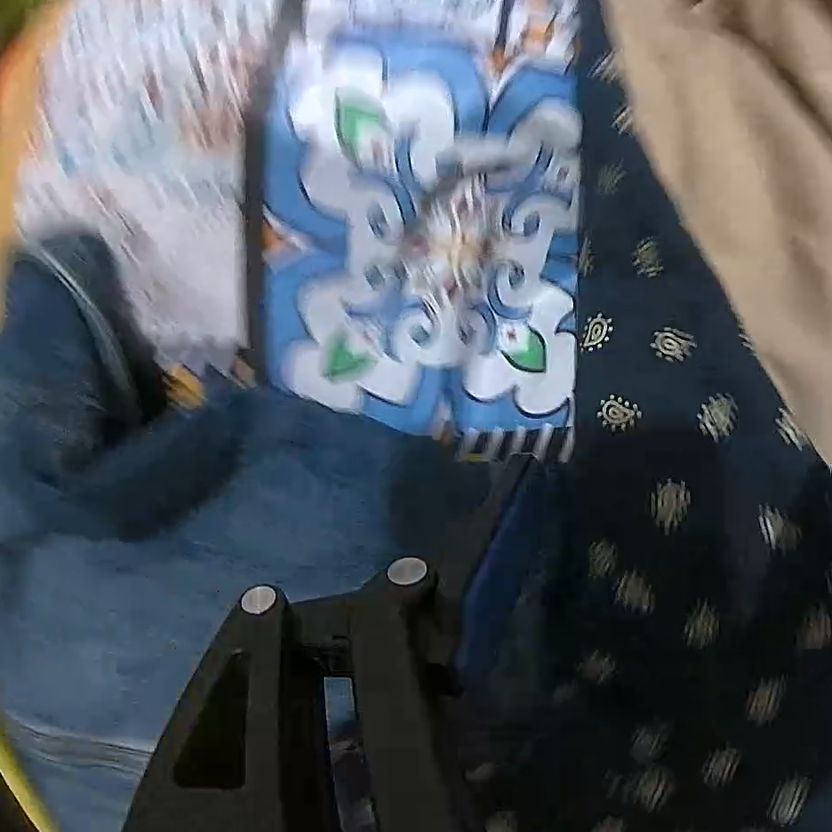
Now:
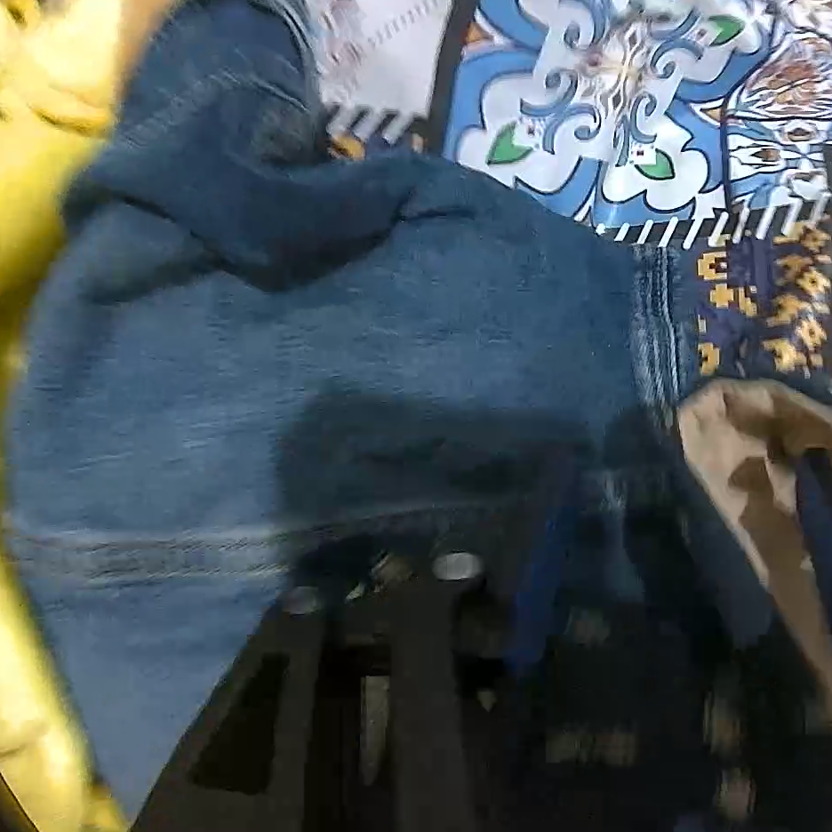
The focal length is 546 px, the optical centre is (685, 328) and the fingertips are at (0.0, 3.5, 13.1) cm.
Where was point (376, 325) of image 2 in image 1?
[227, 578]
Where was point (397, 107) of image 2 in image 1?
[213, 335]
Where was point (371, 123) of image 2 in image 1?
[197, 355]
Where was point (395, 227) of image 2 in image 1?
[230, 472]
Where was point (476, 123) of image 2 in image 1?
[301, 335]
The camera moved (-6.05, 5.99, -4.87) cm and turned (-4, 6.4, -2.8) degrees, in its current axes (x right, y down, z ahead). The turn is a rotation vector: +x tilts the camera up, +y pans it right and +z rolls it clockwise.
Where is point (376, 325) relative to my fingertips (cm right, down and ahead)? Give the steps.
In image 1: (227, 578)
Lens distortion: too large to triangulate
Depth ~ 14.0 cm
Right of the camera ~ -9.0 cm
Down from the camera ~ -0.1 cm
From the fingertips = (right, down, depth) - fingertips = (-9.0, -0.1, 14.0) - (0.0, 3.5, 13.1) = (-9.0, -3.6, 0.9) cm
Between the fingers? no
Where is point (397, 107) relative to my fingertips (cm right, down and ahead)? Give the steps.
In image 1: (213, 335)
Lens distortion: too large to triangulate
Depth ~ 15.1 cm
Right of the camera ~ -9.5 cm
Down from the camera ~ -7.3 cm
From the fingertips = (right, down, depth) - fingertips = (-9.5, -7.3, 15.1) - (0.0, 3.5, 13.1) = (-9.5, -10.8, 2.0) cm
Between the fingers? no
